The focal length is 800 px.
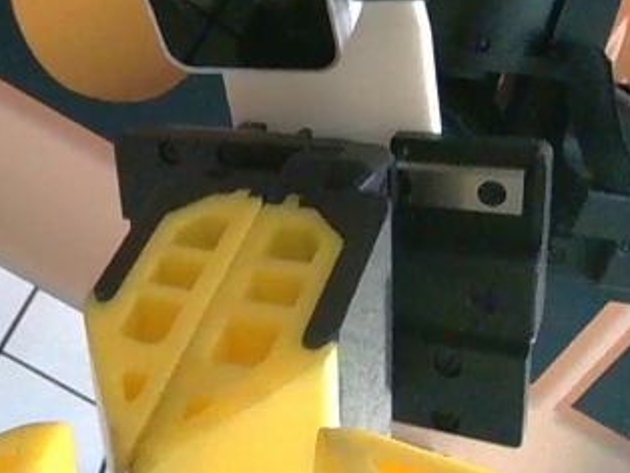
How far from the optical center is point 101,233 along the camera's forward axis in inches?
27.89

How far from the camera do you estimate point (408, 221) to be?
190mm

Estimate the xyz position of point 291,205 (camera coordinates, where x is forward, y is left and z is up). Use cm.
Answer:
(16.2, 0.5, 0.6)

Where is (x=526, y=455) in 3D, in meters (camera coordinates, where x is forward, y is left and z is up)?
(0.827, -0.200, -0.210)

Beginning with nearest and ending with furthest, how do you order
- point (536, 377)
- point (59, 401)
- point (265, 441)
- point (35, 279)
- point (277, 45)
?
point (265, 441) < point (277, 45) < point (59, 401) < point (35, 279) < point (536, 377)

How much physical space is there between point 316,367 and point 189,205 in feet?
0.17

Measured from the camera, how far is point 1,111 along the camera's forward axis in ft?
2.16

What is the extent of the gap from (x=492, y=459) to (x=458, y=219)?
0.70 meters

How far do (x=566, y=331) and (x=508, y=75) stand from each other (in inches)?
21.89

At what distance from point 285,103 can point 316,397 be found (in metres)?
0.09

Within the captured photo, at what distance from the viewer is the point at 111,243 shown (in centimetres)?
71.2

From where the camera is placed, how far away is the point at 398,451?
87 millimetres

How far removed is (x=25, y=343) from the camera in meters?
0.57

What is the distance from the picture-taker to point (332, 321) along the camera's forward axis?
0.14 meters

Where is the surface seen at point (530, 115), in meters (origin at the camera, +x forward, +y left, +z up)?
(0.259, -0.066, 0.038)

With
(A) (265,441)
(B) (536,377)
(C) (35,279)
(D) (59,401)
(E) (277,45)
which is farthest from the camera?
(B) (536,377)

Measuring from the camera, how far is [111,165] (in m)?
0.68

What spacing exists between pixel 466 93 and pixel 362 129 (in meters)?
0.07

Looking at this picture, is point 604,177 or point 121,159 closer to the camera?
point 121,159

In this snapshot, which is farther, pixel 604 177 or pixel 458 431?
pixel 604 177

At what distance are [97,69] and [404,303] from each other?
52.4 cm

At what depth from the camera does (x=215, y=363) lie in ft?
0.45

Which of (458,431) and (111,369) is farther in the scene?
(458,431)
